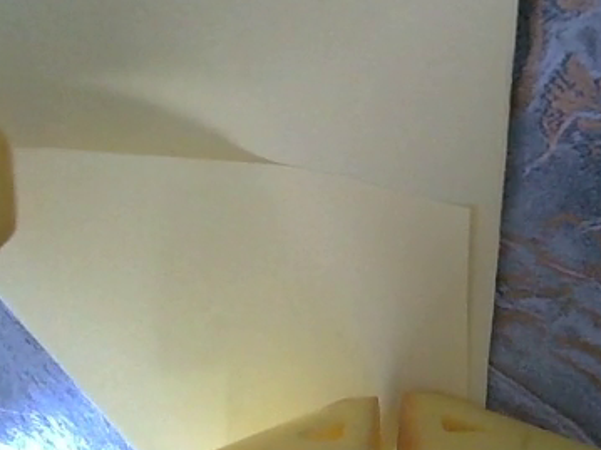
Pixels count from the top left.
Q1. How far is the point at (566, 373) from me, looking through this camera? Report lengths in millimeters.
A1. 78 mm

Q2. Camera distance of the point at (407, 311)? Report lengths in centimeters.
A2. 8.8 cm

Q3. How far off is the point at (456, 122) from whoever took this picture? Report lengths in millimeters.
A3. 76 mm

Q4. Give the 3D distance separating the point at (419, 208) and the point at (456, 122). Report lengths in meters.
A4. 0.012 m

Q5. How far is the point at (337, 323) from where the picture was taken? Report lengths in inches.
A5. 3.7 in

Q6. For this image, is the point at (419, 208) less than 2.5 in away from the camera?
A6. nope

